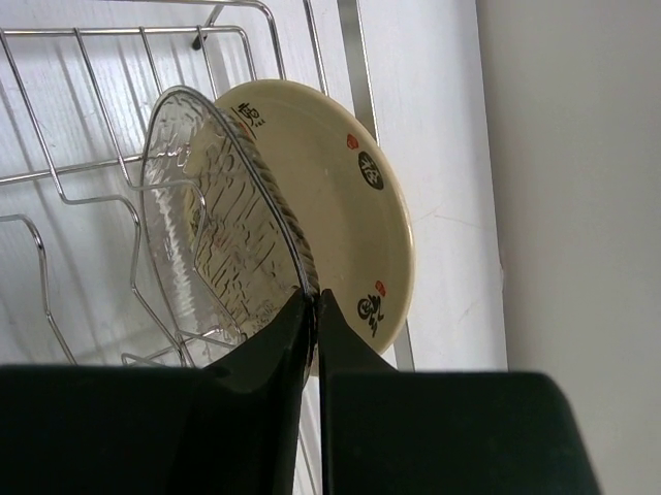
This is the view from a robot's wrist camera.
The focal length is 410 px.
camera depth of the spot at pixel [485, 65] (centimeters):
41.5
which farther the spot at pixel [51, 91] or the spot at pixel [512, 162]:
spot at pixel [512, 162]
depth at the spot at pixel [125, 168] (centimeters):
23.0
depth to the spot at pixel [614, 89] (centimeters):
33.6
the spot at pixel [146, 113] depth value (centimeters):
23.6
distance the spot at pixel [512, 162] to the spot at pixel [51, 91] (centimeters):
40.7
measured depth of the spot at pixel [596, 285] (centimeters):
40.1
